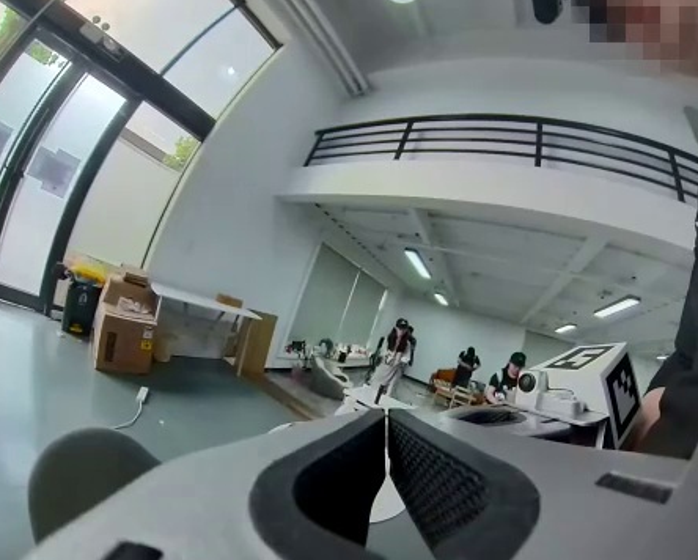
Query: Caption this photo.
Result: A wide-angle gripper view of a bright, white-walled room with several people working beneath a balcony.
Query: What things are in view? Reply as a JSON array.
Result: ["gripper", "people", "balcony railing", "cardboard boxes", "black bin", "white table", "windows", "ceiling lights", "white box with black-and-white markers", "power strip"]
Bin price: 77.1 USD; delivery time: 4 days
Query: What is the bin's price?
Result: 77.1 USD
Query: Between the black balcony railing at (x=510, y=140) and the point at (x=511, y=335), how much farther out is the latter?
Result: About 2.82 m
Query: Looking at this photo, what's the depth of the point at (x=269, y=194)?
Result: About 3.24 m
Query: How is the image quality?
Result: The image is brightly lit but somewhat soft, with wide-angle distortion and a pixelated patch at the top right.
